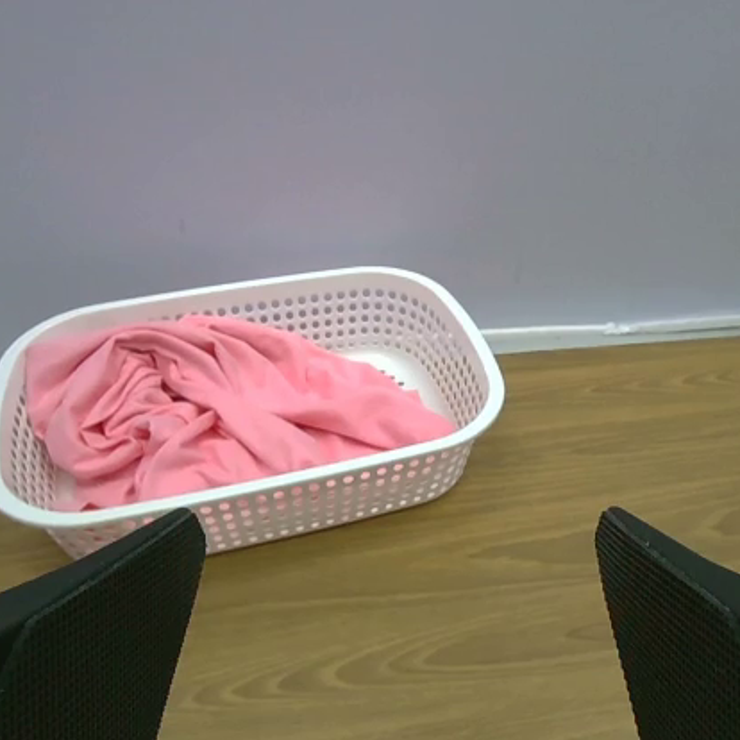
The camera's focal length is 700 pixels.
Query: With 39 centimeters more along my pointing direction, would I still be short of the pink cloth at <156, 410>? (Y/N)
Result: N.
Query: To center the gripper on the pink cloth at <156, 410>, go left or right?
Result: Left.
